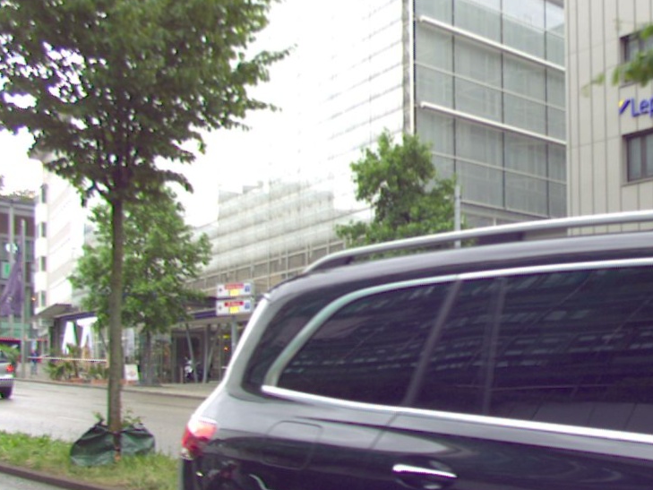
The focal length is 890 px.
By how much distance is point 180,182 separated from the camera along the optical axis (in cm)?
1101

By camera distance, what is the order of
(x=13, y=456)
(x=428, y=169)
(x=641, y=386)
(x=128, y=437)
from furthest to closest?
(x=428, y=169) > (x=13, y=456) > (x=128, y=437) > (x=641, y=386)

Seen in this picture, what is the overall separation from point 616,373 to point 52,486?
27.2ft

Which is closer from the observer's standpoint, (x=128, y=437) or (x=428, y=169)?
(x=128, y=437)

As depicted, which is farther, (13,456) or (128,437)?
(13,456)

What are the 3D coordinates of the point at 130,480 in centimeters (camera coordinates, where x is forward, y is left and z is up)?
(907, 192, -229)

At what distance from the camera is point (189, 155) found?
11779mm

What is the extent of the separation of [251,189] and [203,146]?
35.8 meters

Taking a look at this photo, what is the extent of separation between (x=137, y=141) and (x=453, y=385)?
8.64 m

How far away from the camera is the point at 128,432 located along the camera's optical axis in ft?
34.2

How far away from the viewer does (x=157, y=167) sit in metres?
10.9

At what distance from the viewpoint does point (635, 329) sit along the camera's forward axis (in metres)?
2.17

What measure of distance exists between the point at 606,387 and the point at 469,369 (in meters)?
0.53

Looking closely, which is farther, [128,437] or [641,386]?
[128,437]

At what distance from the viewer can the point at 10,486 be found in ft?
31.2

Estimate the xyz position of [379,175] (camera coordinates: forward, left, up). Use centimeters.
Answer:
(2447, -149, 180)

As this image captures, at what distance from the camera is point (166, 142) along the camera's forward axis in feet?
35.1

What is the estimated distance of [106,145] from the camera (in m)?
11.0

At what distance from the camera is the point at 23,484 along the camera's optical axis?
969 centimetres

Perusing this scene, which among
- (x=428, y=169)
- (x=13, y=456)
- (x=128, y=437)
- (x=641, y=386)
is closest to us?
(x=641, y=386)

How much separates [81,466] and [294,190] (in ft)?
109

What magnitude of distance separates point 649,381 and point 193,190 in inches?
368

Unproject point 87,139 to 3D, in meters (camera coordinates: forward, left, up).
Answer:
(11.00, 2.68, 1.15)
